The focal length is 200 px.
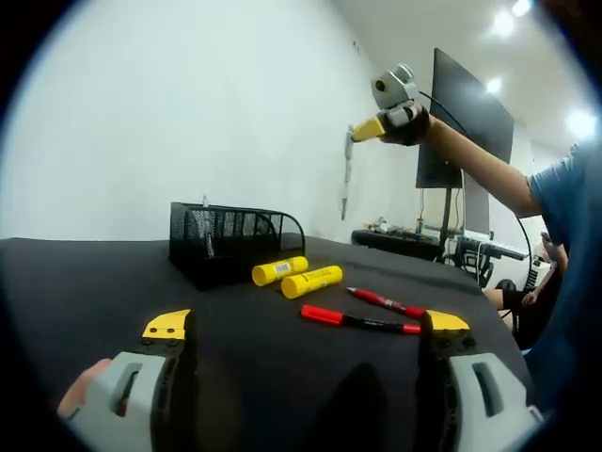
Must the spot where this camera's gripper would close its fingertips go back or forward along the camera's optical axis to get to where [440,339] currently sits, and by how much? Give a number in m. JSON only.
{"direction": "back", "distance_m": 0.055}

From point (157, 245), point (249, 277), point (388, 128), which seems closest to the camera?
point (388, 128)

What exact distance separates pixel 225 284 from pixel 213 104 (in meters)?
0.49

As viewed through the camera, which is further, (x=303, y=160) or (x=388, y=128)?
(x=303, y=160)

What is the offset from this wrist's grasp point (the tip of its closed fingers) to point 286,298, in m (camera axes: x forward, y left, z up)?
(0.115, 0.022, -0.042)

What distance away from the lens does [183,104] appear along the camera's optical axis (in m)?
0.37

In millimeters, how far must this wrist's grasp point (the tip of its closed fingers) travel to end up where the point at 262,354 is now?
59

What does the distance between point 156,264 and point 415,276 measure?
0.53 meters

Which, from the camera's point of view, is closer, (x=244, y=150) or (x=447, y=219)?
(x=244, y=150)

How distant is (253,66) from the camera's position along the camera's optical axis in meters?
0.50

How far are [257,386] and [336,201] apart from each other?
106.4 cm

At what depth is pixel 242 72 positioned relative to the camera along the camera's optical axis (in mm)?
477

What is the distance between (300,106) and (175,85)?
1.756ft

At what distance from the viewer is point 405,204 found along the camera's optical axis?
7.561 feet

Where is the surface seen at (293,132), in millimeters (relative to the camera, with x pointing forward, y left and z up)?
(733, 51, 372)

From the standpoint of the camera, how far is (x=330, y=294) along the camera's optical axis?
274 mm

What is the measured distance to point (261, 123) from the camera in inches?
23.66

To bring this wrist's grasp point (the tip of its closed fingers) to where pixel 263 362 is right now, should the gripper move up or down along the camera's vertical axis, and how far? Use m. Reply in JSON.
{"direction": "down", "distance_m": 0.051}

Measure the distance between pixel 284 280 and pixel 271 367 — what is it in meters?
0.14

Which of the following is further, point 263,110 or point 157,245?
point 263,110

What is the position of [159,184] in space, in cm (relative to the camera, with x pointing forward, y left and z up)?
(37.9, 35.4, 10.0)

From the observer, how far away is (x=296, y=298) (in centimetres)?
24.5

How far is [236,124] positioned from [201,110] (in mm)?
127

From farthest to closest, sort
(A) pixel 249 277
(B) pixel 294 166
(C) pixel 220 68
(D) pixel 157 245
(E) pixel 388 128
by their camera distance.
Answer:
(B) pixel 294 166 > (C) pixel 220 68 > (D) pixel 157 245 > (A) pixel 249 277 > (E) pixel 388 128

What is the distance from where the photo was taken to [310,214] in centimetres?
93.3

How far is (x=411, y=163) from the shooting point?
88.27 inches

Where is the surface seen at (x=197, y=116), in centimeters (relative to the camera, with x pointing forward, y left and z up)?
(41.4, 29.0, 29.1)
